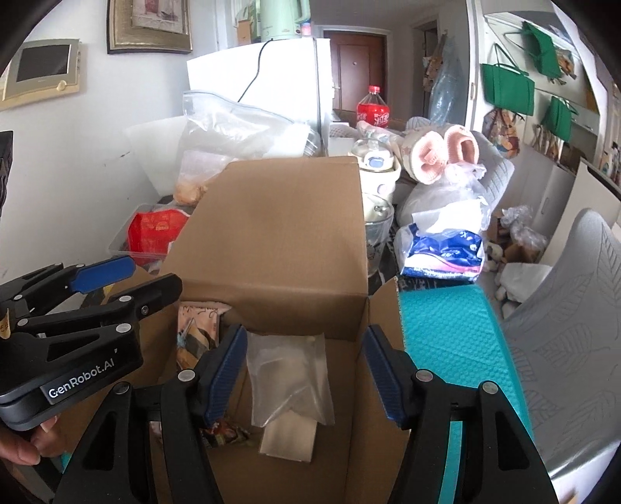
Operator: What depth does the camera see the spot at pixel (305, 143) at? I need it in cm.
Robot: Approx. 36.9 cm.
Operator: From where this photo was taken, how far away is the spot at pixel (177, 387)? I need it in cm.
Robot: Approx. 6.6 cm.
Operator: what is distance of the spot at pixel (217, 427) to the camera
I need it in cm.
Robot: Approx. 17.0 cm.
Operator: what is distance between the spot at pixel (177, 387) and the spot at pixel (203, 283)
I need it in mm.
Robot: Approx. 175 mm.
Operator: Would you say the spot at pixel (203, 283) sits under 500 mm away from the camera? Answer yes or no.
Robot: Yes.
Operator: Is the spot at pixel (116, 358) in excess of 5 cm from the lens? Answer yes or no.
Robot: Yes.
